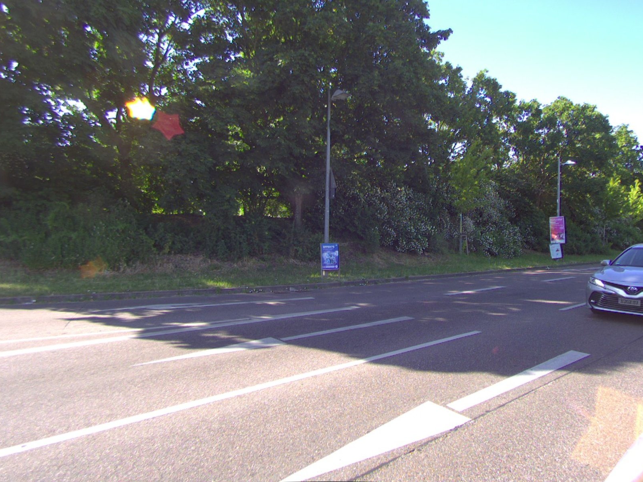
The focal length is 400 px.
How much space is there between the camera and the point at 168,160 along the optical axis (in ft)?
38.5

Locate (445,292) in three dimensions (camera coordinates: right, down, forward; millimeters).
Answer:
(3461, 1376, 10988)

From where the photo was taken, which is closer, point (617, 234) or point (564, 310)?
point (564, 310)

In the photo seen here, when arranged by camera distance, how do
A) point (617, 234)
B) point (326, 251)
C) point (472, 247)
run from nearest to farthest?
point (326, 251)
point (472, 247)
point (617, 234)

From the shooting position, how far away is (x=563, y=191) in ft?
91.8

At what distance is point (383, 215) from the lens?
20.2m

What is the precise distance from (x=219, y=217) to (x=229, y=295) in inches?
158

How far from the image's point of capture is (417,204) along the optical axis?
71.0 ft

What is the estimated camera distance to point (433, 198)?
81.6ft

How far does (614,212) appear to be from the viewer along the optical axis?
1393 inches

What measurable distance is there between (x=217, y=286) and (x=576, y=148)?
96.0ft

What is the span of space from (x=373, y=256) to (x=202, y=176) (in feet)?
28.6

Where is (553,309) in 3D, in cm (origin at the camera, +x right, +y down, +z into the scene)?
(488, 139, 825)

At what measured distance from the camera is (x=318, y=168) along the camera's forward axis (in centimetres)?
1449

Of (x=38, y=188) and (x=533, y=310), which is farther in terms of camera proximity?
(x=38, y=188)

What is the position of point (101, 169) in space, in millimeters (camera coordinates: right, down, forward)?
(-7883, -2477, 14564)

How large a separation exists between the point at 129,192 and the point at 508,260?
739 inches

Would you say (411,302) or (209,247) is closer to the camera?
(411,302)

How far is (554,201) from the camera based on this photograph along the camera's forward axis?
29329 mm

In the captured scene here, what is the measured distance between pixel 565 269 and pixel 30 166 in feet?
78.4

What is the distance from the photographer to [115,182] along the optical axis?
642 inches

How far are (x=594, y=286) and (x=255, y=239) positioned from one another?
11.0 metres

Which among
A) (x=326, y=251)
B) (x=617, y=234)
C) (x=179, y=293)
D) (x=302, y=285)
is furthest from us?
(x=617, y=234)
